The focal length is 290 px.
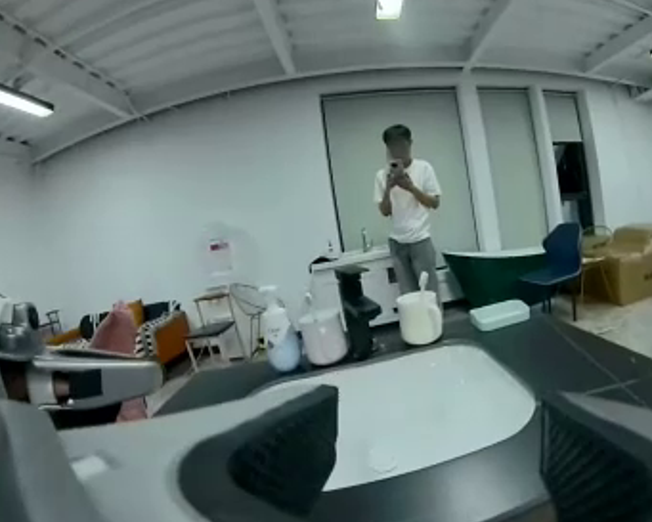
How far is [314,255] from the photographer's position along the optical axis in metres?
3.035

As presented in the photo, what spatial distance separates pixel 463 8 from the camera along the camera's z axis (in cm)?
186.0

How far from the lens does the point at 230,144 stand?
308.2 cm

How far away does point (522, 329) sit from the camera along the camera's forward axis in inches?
18.48

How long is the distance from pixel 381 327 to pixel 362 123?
2189 millimetres

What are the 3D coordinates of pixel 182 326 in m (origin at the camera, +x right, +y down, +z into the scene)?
(-1.552, 0.676, 3.178)

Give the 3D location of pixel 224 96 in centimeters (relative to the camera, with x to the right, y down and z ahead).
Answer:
(-120.9, -174.4, 306.3)

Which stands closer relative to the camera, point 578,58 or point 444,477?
point 444,477

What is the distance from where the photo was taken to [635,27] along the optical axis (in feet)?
4.162

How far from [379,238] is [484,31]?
2.373m

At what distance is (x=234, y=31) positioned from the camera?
7.345 ft

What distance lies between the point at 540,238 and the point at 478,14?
262.8cm

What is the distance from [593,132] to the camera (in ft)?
8.006

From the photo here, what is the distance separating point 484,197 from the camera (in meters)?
2.768

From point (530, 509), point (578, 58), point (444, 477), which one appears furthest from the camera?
point (578, 58)

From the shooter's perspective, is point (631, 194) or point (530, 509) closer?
point (530, 509)

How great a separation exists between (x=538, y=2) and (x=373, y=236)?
2862mm

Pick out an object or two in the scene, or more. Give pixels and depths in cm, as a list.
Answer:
- mug (421,318): 52.3 cm
